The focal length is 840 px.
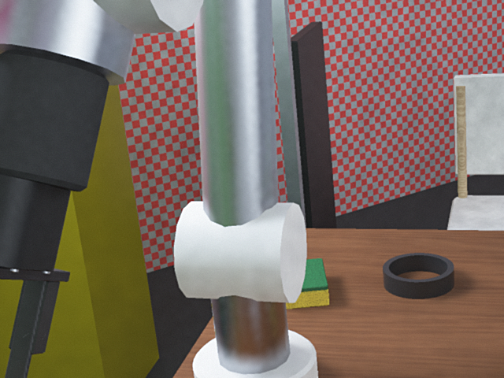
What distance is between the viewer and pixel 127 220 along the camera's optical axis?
2.576 m

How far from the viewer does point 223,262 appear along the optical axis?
0.821m

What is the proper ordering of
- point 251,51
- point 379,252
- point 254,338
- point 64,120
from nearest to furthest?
1. point 64,120
2. point 251,51
3. point 254,338
4. point 379,252

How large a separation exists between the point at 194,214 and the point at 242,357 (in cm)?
15.6

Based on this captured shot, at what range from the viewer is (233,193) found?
2.688ft

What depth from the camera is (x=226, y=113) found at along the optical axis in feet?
2.655

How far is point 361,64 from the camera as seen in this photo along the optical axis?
12.347 feet

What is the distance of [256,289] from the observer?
0.822 meters

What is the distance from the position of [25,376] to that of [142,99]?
113.41 inches

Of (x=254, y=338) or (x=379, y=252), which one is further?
(x=379, y=252)

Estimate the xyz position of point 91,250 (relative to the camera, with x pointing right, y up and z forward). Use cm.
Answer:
(-44.7, -17.0, 234.6)

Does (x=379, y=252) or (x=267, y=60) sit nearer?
(x=267, y=60)

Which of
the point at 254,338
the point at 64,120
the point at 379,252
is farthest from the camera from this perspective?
the point at 379,252

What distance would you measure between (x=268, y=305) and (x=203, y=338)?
201 millimetres

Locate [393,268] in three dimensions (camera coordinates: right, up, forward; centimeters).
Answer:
(19.0, -10.7, 112.8)

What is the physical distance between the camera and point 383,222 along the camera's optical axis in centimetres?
376.9

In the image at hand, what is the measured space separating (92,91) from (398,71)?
3.546m

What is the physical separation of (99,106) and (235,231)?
0.386 meters

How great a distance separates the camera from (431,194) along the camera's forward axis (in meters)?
4.046

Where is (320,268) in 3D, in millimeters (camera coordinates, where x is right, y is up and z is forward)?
(90, -106, 1113)

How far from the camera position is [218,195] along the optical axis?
0.825 meters

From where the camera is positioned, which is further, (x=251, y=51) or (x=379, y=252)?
(x=379, y=252)

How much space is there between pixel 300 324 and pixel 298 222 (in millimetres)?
215
